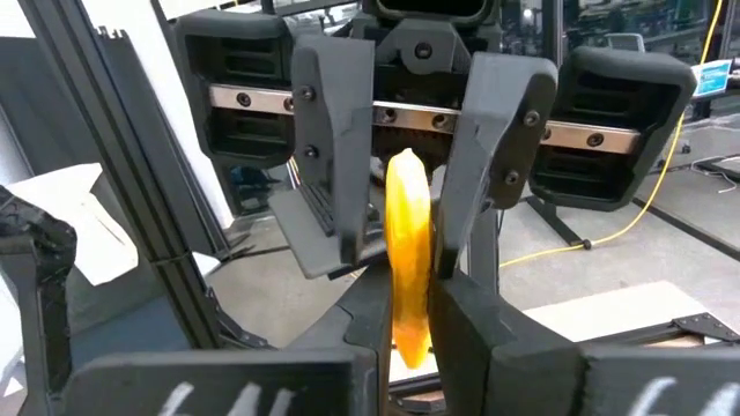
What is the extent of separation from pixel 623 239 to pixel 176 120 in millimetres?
3430

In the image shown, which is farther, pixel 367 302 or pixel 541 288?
pixel 541 288

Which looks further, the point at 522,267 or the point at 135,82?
the point at 135,82

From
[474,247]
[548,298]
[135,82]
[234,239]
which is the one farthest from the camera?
[234,239]

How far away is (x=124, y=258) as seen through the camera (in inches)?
58.67

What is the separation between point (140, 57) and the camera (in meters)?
2.835

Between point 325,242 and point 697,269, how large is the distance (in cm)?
214.9

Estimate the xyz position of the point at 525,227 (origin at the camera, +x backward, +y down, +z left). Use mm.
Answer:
(-2737, 134, -1084)

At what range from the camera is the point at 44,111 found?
2.129m

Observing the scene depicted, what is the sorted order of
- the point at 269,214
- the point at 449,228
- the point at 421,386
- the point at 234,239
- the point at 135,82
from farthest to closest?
the point at 269,214
the point at 234,239
the point at 135,82
the point at 421,386
the point at 449,228

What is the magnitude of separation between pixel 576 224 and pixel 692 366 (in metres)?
2.936

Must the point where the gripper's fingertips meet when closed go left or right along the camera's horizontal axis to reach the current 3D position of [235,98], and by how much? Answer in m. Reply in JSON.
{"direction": "left", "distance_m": 0.066}

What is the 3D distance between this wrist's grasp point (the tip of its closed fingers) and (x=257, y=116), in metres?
0.095

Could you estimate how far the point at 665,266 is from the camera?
2093mm

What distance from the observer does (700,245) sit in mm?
2204

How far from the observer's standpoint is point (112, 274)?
4.819 feet

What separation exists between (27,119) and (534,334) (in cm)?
288.1

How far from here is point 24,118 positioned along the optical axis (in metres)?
2.067

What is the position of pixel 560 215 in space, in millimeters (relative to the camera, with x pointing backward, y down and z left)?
(-2783, 50, -1364)

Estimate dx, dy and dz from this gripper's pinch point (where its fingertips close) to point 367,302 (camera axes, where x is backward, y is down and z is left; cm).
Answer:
(3.4, 0.0, 1.3)

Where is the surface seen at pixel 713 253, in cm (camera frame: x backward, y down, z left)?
(-211.0, 25.6, -191.8)

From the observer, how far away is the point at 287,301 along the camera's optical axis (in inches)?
96.28

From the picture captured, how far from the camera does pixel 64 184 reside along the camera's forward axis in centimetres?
141.1

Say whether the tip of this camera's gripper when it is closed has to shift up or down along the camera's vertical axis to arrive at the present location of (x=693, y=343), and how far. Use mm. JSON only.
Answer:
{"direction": "down", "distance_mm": 196}

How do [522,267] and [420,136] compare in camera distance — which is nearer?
[420,136]

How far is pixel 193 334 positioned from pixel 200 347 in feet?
0.065

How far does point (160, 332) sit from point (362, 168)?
1.587 meters
